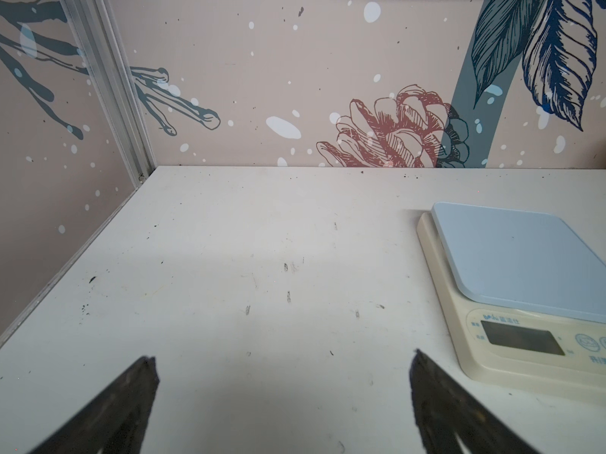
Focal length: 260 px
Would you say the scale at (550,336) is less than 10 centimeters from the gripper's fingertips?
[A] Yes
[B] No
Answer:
[B]
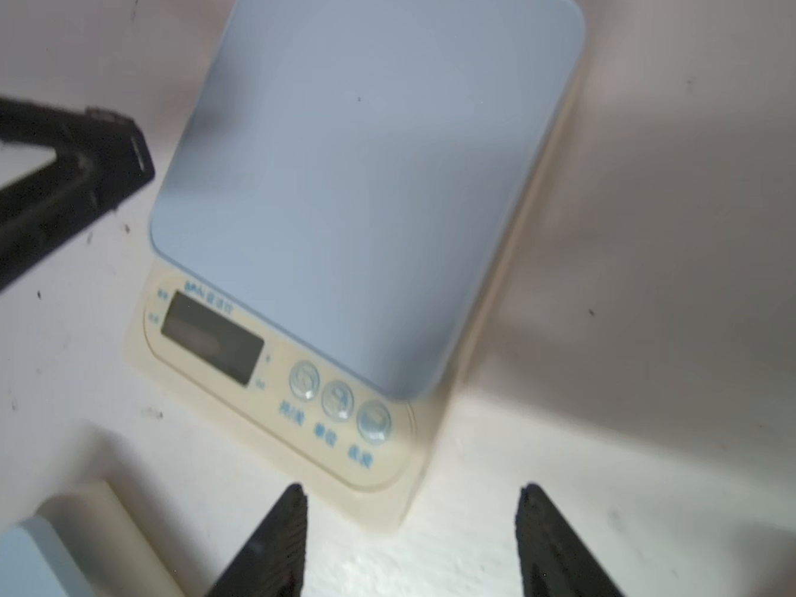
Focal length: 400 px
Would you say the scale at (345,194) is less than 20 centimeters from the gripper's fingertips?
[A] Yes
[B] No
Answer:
[A]
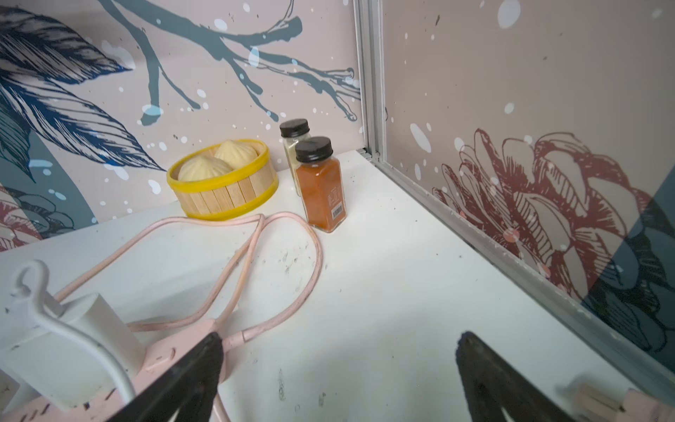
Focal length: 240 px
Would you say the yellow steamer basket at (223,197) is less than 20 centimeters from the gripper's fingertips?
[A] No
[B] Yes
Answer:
[A]
